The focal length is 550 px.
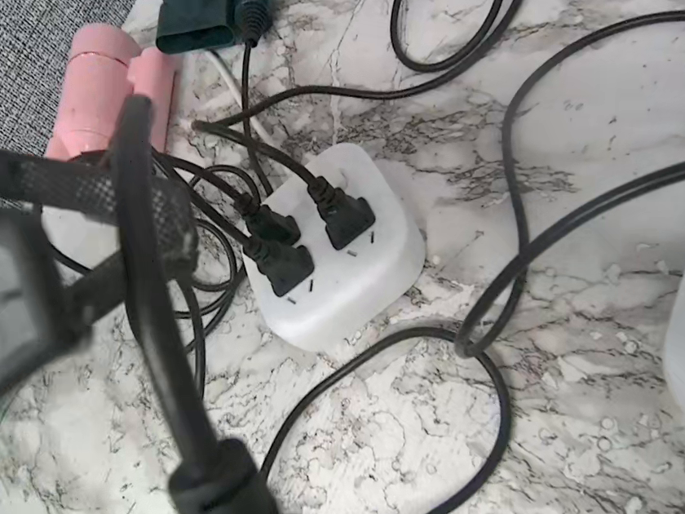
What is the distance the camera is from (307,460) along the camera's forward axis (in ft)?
0.96

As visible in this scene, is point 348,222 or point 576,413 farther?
point 348,222

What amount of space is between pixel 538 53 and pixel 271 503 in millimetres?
316

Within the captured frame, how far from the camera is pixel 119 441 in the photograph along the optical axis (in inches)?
14.59

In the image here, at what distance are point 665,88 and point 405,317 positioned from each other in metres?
0.17

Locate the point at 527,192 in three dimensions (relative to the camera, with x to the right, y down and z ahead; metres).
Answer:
(0.096, -0.031, 0.296)

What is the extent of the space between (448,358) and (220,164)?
249mm

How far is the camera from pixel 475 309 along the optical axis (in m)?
0.26

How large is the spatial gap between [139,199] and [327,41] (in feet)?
1.27

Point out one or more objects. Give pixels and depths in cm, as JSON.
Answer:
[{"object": "three-plug socket block", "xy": [336, 250], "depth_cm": 30.0}]

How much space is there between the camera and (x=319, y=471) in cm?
28.7

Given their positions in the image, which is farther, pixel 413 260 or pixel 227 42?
pixel 227 42

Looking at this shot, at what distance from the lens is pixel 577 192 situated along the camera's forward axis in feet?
0.93

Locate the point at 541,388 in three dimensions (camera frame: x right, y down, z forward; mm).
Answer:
(89, 56, 251)

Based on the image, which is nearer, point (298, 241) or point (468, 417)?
point (468, 417)

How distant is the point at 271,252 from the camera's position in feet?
0.95

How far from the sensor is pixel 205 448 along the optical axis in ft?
0.23

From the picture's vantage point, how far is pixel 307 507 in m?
0.28
